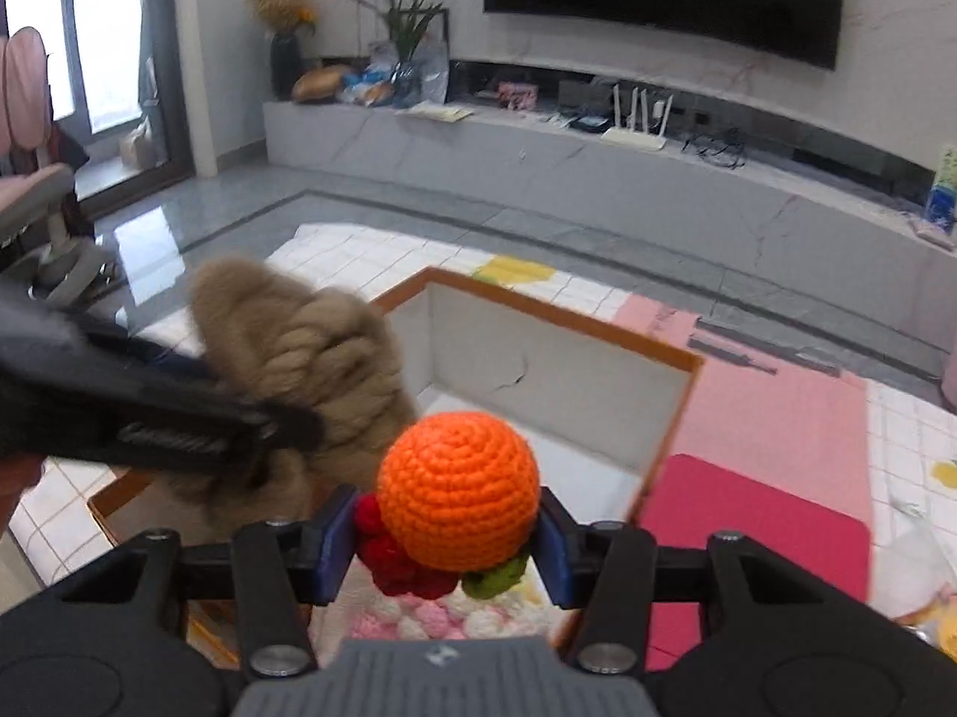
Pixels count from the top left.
Grasp planning: width of the orange crochet ball? A rough figure will do. Around 35 mm
Which sits closer to the camera, the brown plush toy @ x=282, y=340 or the orange crochet ball, in this frame? The orange crochet ball
The orange crochet ball @ x=460, y=484 from the brown plush toy @ x=282, y=340, distance? A rough figure will do. Around 135 mm
